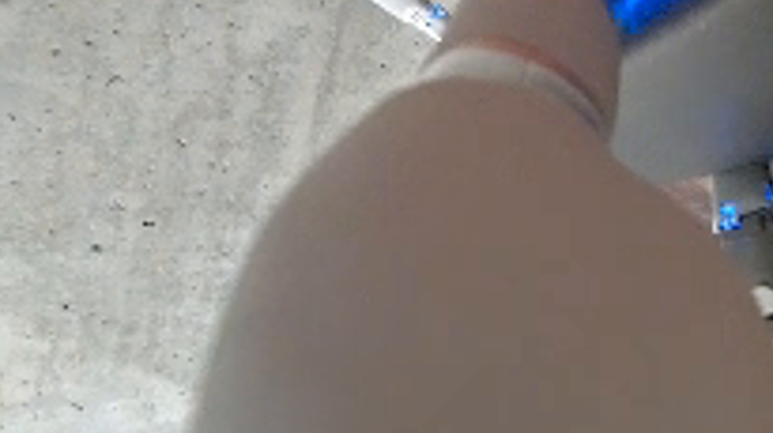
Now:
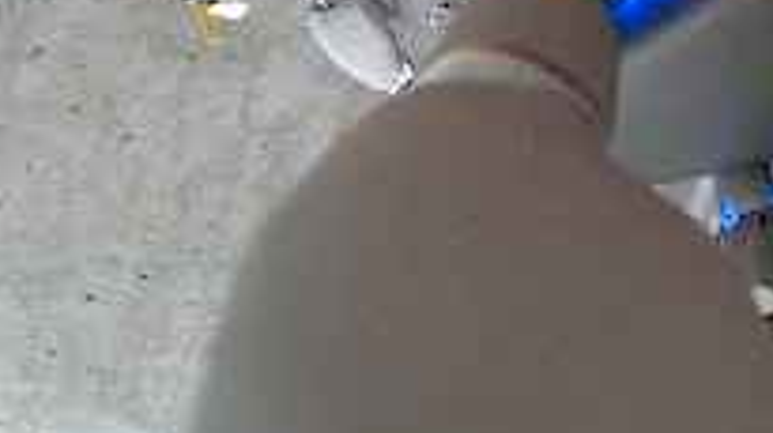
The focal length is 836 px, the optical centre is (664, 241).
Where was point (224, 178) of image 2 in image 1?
[217, 116]
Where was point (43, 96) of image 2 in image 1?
[20, 40]
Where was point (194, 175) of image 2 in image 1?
[186, 114]
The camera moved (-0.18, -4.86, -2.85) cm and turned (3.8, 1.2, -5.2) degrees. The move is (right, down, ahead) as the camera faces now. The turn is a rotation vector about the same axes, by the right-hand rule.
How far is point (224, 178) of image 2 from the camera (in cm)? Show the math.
Same point in image 1: (217, 116)
Lens distortion: small, but non-square pixels can throw off triangulation
Depth by eye ≈ 99.5 cm
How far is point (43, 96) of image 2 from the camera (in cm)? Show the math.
Same point in image 1: (20, 40)
Lens distortion: small, but non-square pixels can throw off triangulation
Depth by eye ≈ 84.1 cm
